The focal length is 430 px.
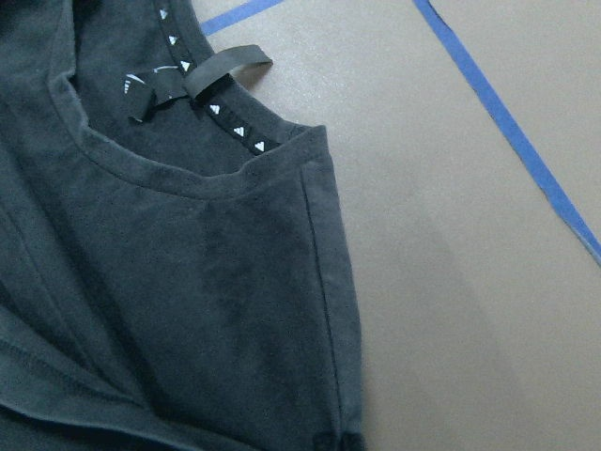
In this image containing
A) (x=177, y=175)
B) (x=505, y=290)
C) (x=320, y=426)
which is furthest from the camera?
(x=177, y=175)

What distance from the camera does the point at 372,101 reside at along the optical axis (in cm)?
24.4

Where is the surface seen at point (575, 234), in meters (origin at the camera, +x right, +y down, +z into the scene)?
(0.138, 0.005, 0.218)

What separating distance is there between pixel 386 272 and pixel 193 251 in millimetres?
99

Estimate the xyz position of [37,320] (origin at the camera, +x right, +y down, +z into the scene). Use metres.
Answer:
(-0.132, 0.048, 0.217)

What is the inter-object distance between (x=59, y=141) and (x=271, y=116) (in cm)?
12.2

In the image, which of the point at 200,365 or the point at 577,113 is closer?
the point at 200,365

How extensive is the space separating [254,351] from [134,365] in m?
0.059

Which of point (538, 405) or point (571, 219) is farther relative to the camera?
point (571, 219)

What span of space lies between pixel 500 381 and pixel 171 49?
0.809 feet

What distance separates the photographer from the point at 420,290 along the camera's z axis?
0.705ft

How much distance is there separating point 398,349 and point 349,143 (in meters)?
0.111

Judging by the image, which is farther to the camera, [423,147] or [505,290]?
[423,147]

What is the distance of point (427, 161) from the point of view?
233 millimetres

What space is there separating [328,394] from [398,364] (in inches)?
1.48

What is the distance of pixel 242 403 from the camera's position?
201 mm

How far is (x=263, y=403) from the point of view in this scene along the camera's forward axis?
0.655 ft

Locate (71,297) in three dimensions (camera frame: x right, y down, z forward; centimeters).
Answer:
(-11.7, 3.7, 22.0)

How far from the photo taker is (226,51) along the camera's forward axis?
248 mm

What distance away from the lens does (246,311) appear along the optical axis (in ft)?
0.702

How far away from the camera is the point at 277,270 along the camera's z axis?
0.216 m

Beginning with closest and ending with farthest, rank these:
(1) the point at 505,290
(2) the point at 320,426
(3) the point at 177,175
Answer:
(2) the point at 320,426 < (1) the point at 505,290 < (3) the point at 177,175

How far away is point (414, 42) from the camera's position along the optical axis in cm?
25.4
